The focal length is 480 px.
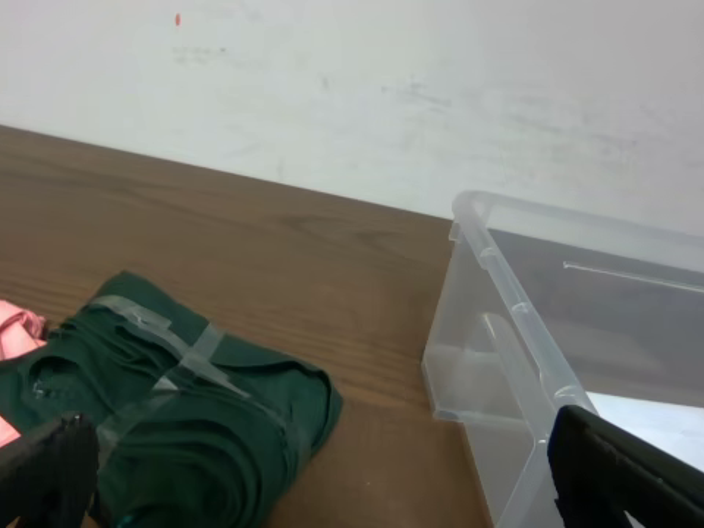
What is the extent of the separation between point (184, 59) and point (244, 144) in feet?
0.381

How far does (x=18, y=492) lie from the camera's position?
2.71 inches

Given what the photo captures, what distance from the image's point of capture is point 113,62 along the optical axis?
1.751ft

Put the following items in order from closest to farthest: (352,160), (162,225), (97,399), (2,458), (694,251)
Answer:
(2,458)
(97,399)
(694,251)
(162,225)
(352,160)

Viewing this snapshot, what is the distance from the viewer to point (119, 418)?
0.216m

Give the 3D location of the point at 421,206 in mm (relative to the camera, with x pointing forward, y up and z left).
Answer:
(613, 73, -86)

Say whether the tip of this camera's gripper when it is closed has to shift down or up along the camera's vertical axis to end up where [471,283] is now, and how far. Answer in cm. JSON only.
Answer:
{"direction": "up", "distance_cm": 2.3}

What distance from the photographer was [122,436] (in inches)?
8.36

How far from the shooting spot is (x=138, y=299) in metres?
0.283

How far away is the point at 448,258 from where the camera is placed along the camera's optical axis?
543mm

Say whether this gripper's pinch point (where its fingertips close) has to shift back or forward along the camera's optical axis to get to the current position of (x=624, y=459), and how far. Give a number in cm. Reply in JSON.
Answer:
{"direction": "back", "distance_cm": 1.9}

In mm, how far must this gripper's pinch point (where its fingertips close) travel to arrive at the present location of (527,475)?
154

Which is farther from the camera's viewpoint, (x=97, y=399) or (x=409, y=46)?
(x=409, y=46)

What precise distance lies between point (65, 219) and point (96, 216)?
1.09 inches

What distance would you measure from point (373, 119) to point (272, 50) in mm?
137

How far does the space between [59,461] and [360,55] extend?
52.1 centimetres

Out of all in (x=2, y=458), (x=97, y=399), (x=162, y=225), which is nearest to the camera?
(x=2, y=458)

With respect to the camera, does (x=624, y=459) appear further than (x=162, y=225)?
No

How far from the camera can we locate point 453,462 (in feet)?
1.009

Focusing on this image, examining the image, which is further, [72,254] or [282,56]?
[282,56]

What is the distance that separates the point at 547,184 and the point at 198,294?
0.435m

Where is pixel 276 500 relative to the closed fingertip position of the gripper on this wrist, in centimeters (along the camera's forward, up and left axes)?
(13.4, -8.2, 2.8)

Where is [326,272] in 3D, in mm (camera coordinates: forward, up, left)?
(460, -8, 26)

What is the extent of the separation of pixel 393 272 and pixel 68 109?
0.447 meters

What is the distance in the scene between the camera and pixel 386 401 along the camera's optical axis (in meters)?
0.337

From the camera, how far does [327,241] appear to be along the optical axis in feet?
1.676

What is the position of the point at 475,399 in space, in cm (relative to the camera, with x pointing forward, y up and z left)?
(28.7, -8.0, -7.2)
